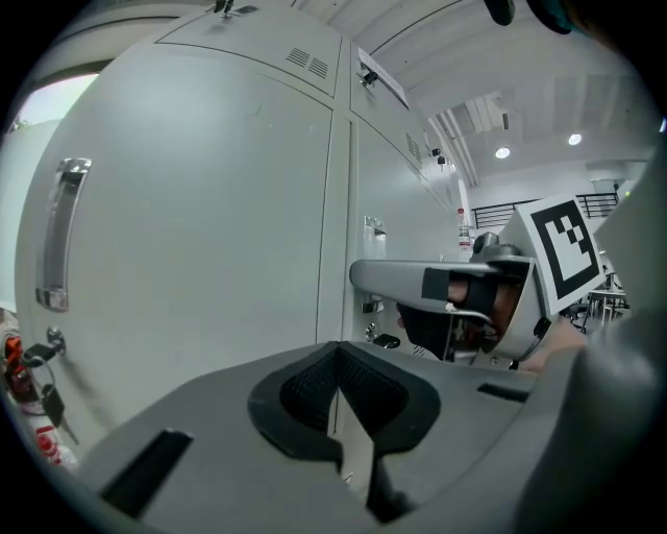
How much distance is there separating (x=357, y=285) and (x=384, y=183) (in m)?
0.17

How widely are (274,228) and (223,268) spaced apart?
0.05 m

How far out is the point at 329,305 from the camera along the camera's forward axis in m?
0.14

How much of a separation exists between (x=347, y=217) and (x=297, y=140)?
0.09 meters

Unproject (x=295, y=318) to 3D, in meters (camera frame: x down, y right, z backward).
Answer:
(0.043, -0.032, -0.124)

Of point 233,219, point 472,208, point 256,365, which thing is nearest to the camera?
point 256,365

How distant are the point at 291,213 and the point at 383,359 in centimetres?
12.2

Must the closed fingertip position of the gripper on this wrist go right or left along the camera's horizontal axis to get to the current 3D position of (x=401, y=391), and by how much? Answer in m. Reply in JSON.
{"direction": "right", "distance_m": 0.019}

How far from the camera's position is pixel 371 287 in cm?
11.7

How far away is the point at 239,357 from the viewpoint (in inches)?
3.75

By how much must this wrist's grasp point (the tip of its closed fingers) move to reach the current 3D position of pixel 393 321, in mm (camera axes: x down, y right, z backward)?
(23, 73, -93)

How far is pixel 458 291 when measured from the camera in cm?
8.3

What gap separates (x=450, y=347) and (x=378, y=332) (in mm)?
86

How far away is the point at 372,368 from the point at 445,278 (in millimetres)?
66

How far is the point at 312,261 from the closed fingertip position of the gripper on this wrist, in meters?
0.07

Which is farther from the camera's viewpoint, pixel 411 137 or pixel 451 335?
pixel 411 137

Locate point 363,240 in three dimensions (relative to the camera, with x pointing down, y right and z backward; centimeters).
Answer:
(-2.9, 3.2, -17.2)

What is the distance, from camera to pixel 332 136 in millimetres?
153

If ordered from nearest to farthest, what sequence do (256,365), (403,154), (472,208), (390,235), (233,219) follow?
(256,365) < (233,219) < (390,235) < (403,154) < (472,208)

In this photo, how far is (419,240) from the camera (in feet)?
0.88

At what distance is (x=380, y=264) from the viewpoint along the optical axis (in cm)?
11.3

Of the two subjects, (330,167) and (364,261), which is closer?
(364,261)

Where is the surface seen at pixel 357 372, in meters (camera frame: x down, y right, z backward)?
(0.059, 0.013, -0.077)

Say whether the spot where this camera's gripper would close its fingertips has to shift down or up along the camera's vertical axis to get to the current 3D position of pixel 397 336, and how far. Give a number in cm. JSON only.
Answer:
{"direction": "down", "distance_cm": 5.0}

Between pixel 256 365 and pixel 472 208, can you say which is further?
pixel 472 208

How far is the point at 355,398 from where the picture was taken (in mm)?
78

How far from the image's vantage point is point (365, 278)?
0.12m
